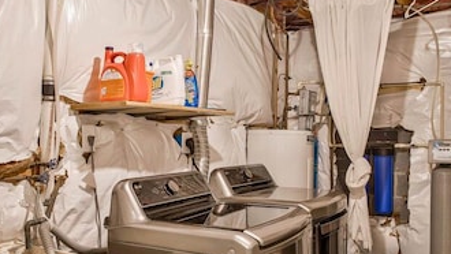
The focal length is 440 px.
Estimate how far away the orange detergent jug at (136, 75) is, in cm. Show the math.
Edges: (136, 48), (141, 103)
Physical size ≈ 24.3 cm
Size in pixels = √((141 - 136)² + (103 - 48)²) = 55 px
Distance = focal length · physical size / size in pixels = 440 · 24.3 / 55 = 194.4 cm
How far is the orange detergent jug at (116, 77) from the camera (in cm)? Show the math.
Edges: (110, 46), (110, 102)
Physical size ≈ 24.4 cm
Size in pixels = 102 - 46 = 56 px
Distance = focal length · physical size / size in pixels = 440 · 24.4 / 56 = 191.7 cm
